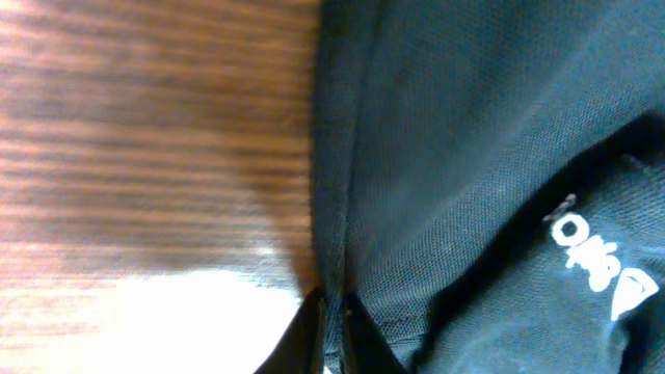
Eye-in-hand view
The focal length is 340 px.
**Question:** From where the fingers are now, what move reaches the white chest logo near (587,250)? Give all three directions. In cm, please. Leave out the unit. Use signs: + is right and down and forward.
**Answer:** (+6.8, -1.9, +0.1)

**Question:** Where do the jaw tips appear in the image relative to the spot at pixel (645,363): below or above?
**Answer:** above

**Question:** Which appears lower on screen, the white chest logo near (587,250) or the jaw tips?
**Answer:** the jaw tips

